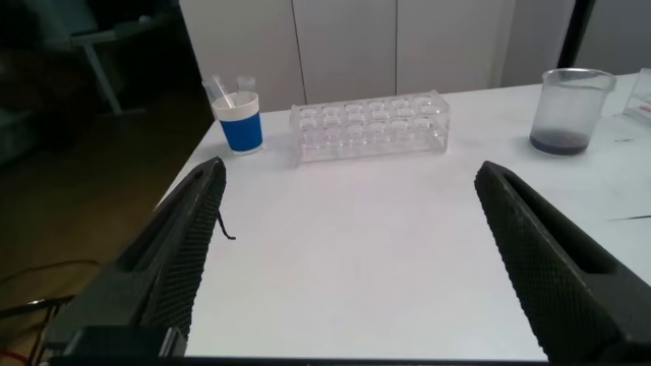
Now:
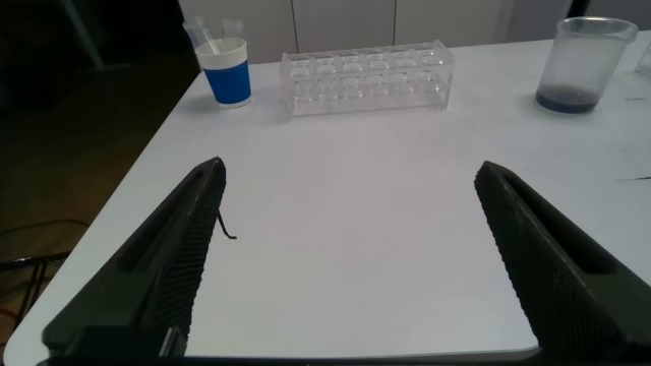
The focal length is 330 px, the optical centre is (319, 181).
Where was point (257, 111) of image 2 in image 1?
[268, 157]
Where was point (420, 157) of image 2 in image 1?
[422, 199]
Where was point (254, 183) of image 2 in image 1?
[267, 227]
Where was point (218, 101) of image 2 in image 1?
[232, 148]
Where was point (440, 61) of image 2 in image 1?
[437, 110]
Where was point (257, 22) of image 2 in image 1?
[267, 71]
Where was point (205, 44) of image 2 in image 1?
[221, 98]
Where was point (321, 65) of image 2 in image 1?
[328, 115]
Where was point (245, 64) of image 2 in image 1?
[257, 115]
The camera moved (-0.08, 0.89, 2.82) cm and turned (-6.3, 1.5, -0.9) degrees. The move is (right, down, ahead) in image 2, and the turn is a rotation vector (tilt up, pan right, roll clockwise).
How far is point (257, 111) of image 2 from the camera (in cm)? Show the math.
Same point in image 1: (268, 157)
Lens distortion: small
Corrected for the turn = (268, 157) rotated by (6.3, -1.5, 0.9) degrees = (259, 119)
Parallax in y = 119 - 111 = 8 px, too small to triangulate
Depth by eye ≈ 52.4 cm
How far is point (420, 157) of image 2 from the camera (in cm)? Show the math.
Same point in image 1: (422, 199)
Lens distortion: small
Corrected for the turn = (422, 199) rotated by (6.3, -1.5, 0.9) degrees = (413, 164)
Parallax in x = 413 - 420 = -7 px, too small to triangulate
Depth by eye ≈ 39.8 cm
